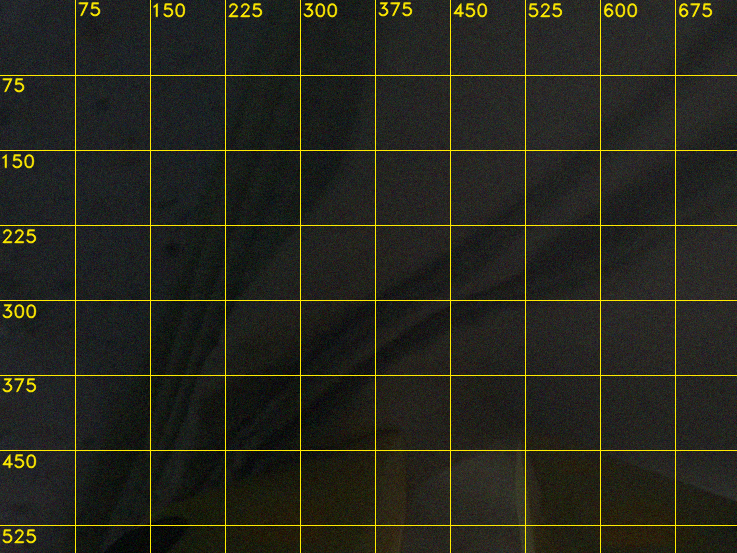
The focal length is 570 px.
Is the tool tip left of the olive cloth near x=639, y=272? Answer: yes
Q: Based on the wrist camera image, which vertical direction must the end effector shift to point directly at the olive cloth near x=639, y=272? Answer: up
